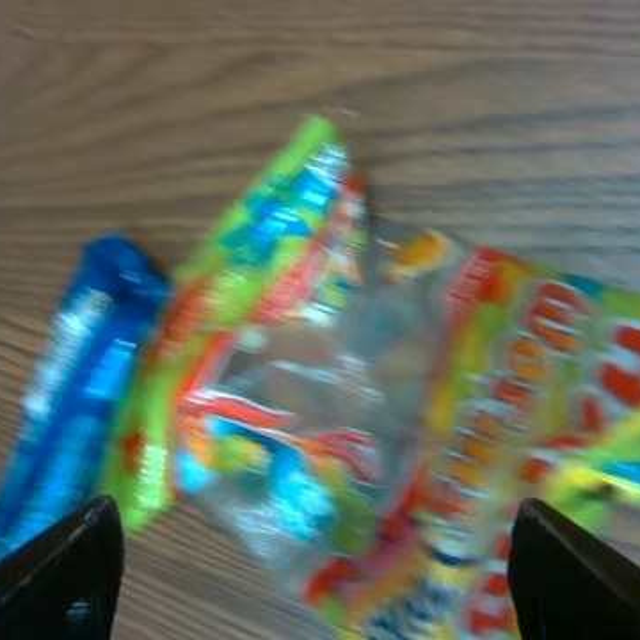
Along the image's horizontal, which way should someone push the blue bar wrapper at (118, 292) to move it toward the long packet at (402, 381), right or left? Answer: right
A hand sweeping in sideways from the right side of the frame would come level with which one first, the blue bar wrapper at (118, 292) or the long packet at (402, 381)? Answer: the long packet
